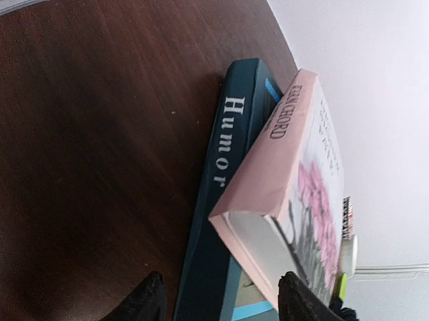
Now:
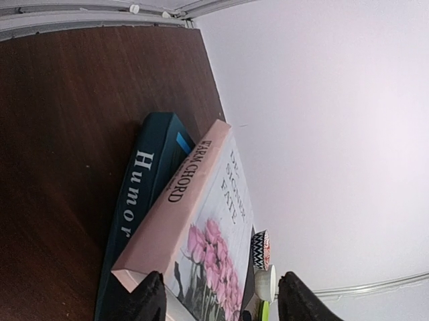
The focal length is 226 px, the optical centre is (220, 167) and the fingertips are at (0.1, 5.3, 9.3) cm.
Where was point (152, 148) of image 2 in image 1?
[242, 93]
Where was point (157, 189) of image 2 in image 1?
[254, 132]
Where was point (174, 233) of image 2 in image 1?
[285, 167]
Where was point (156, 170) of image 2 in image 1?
[250, 114]
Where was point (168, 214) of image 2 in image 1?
[273, 149]
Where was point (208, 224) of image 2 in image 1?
[313, 167]
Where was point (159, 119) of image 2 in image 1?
[245, 65]
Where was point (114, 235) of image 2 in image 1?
[206, 185]
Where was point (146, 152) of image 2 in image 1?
[236, 98]
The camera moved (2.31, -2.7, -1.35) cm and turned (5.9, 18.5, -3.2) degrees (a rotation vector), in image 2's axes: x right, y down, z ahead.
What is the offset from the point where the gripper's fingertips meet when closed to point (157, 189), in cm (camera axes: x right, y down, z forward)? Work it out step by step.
In image 1: (254, 132)
Lens distortion: small
With the camera's turn undone = (254, 132) rotated by (-5.9, -18.5, 3.2) degrees = (182, 156)
Disparity in y = 156 - 189 = -33 px
Pixels from centre = 156 - 167 = -11 px
Depth = (focal length · move down - pixels from centre · move ahead) / disparity = (226 · (-2.7) - (-11) · (-1.35)) / (-33) = (-610.2 - 14.85) / (-33) = -625.05 / (-33) = 18.9 cm
Right of the camera = (x - centre x) · depth / focal length = (157 - 220) · 18.9 / 226 = -5.3 cm
Down from the camera = (y - centre y) · depth / focal length = (189 - 167) · 18.9 / 226 = 1.8 cm
Offset = (right, down, depth) - fingertips = (-5.3, 1.8, 18.9) - (0.1, 5.3, 9.3) = (-5.4, -3.5, 9.6) cm
Between the fingers? no
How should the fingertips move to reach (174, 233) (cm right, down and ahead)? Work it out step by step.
In image 1: (285, 167)
Lens distortion: too large to triangulate
Estimated depth ≈ 13.3 cm
Right of the camera ≈ -2.8 cm
Down from the camera ≈ 4.1 cm
Offset = (right, down, depth) - fingertips = (-2.8, 4.1, 13.3) - (0.1, 5.3, 9.3) = (-2.9, -1.2, 4.0) cm
Between the fingers? no
